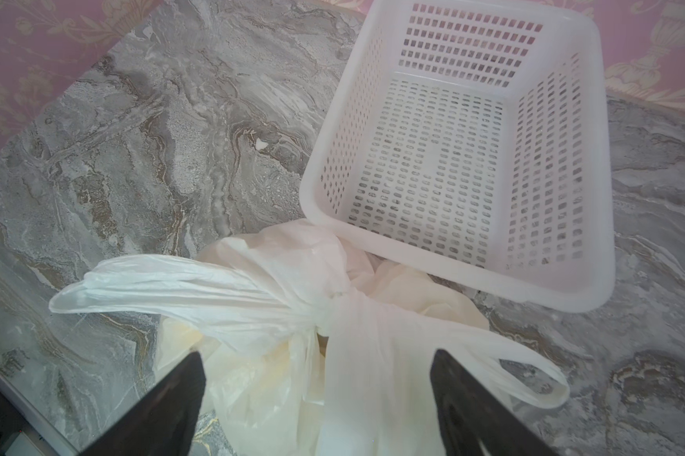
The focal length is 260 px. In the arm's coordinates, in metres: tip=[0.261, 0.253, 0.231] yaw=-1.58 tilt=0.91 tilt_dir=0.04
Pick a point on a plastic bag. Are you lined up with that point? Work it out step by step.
Plastic bag: pixel (275, 287)
Going straight down, the gripper lands at: (320, 357)
Gap right in the picture ≈ -0.029 m
Gap up in the picture ≈ 0.041 m
Picture right, in the arm's axes = (cos(yaw), sin(yaw)) = (cos(-1.58), sin(-1.58)) = (-0.009, -1.000)
Picture up, in the arm's axes = (-sin(yaw), cos(yaw)) = (1.000, -0.009)
Move = gap right * picture right + gap up * picture up = -0.029 * (-0.009, -1.000) + 0.041 * (1.000, -0.009) = (0.041, 0.029) m
New position = tip + move = (0.261, 0.253) + (0.041, 0.029) = (0.302, 0.282) m
Length of the move = sqrt(0.041^2 + 0.029^2) = 0.050 m
Lined up (within 0.02 m)? 0.050 >= 0.02, so no
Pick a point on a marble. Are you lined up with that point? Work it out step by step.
Marble: pixel (137, 169)
Going straight down, the gripper lands at: (320, 357)
Gap right in the picture ≈ -0.278 m
Gap up in the picture ≈ 0.235 m
Picture right, in the arm's axes = (cos(yaw), sin(yaw)) = (cos(-1.58), sin(-1.58)) = (-0.009, -1.000)
Picture up, in the arm's axes = (-sin(yaw), cos(yaw)) = (1.000, -0.009)
Move = gap right * picture right + gap up * picture up = -0.278 * (-0.009, -1.000) + 0.235 * (1.000, -0.009) = (0.238, 0.276) m
New position = tip + move = (0.261, 0.253) + (0.238, 0.276) = (0.499, 0.529) m
Length of the move = sqrt(0.238^2 + 0.276^2) = 0.364 m
Lined up (within 0.02 m)? 0.364 >= 0.02, so no
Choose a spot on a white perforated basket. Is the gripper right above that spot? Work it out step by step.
White perforated basket: pixel (458, 171)
Going straight down, the gripper lands at: (320, 357)
Gap right in the picture ≈ 0.187 m
Gap up in the picture ≈ 0.209 m
Picture right, in the arm's axes = (cos(yaw), sin(yaw)) = (cos(-1.58), sin(-1.58)) = (-0.009, -1.000)
Picture up, in the arm's axes = (-sin(yaw), cos(yaw)) = (1.000, -0.009)
Move = gap right * picture right + gap up * picture up = 0.187 * (-0.009, -1.000) + 0.209 * (1.000, -0.009) = (0.207, -0.189) m
New position = tip + move = (0.261, 0.253) + (0.207, -0.189) = (0.468, 0.064) m
Length of the move = sqrt(0.207^2 + (-0.189)^2) = 0.280 m
Lined up (within 0.02 m)? 0.280 >= 0.02, so no
